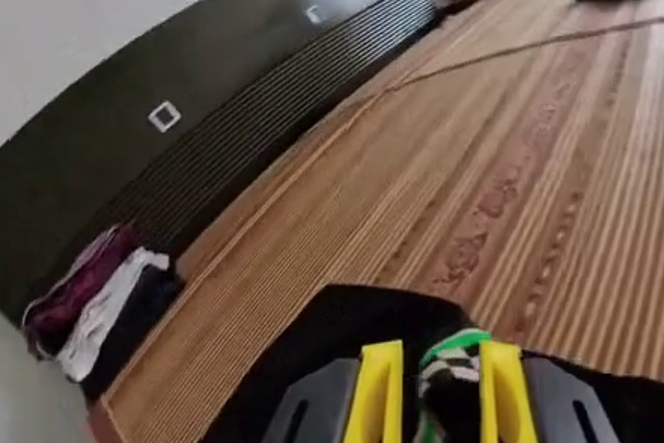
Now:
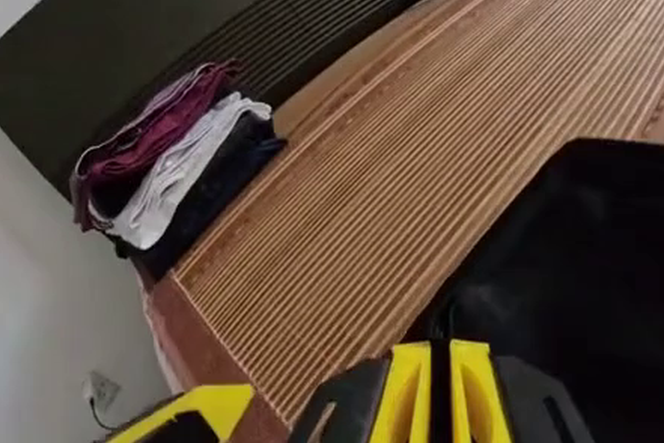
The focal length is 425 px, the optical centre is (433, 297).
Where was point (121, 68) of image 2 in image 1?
[57, 219]
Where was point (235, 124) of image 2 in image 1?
[140, 274]
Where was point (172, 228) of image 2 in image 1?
[98, 363]
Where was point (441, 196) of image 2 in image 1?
[256, 337]
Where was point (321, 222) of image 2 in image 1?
[191, 358]
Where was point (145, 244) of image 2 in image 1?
[79, 377]
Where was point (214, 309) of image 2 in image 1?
[125, 427]
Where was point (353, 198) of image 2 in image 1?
[211, 338]
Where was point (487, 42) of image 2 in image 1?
[322, 188]
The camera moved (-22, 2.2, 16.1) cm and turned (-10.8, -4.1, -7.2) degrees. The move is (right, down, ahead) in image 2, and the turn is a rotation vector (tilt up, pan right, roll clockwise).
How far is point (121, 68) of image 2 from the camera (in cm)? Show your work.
Match in image 1: (57, 219)
Lens distortion: too large to triangulate
Estimated depth ≈ 80.5 cm
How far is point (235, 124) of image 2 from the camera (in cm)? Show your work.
Match in image 1: (140, 274)
Lens distortion: too large to triangulate
Estimated depth ≈ 65.3 cm
